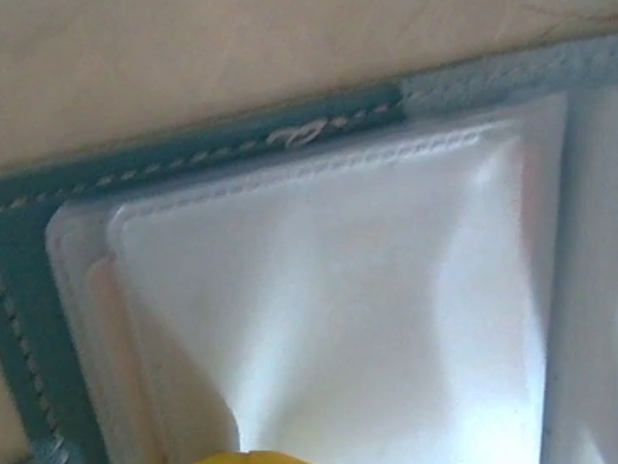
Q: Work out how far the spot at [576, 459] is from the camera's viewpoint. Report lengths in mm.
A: 119 mm
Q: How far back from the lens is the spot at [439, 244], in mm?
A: 94 mm
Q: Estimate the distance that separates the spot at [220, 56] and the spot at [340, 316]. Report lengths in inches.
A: 1.5 in
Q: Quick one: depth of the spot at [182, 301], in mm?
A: 82 mm
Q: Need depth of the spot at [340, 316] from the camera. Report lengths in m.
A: 0.091 m
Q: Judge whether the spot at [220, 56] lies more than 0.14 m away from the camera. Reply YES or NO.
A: NO
